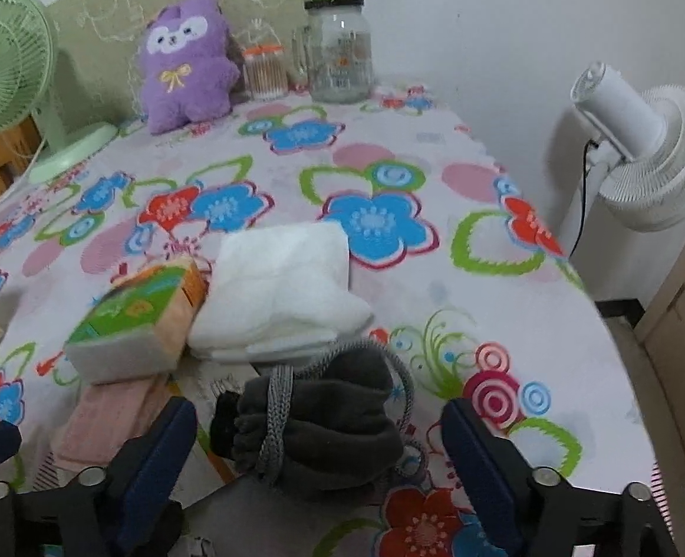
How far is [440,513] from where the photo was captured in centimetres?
11.0

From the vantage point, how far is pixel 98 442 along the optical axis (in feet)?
0.350

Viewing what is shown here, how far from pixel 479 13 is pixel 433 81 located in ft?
0.499

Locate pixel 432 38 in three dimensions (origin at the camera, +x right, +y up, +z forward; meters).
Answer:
(0.149, 0.383, 0.476)

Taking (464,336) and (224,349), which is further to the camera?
(464,336)

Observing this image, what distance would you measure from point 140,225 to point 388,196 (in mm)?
194

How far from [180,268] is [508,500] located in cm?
16.9

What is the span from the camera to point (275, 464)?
96 millimetres

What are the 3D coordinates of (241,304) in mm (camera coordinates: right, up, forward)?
(-44, -11, 153)

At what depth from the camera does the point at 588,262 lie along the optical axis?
0.851 meters

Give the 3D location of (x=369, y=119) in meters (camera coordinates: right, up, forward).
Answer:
(0.032, 0.176, 0.375)

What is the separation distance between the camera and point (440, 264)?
0.667 ft

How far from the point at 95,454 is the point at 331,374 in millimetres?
97

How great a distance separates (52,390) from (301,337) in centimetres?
15.3

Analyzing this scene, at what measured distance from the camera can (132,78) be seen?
18.62 inches

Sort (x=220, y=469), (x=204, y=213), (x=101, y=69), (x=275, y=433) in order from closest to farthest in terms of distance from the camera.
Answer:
(x=275, y=433) → (x=220, y=469) → (x=204, y=213) → (x=101, y=69)

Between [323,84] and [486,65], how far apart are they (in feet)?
1.010

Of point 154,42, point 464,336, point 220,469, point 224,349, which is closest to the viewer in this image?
point 220,469

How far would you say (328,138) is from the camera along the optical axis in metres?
0.337

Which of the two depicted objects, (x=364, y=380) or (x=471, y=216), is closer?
(x=364, y=380)

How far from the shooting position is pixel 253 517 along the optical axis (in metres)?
0.112

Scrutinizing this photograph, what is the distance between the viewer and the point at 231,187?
28.2 cm
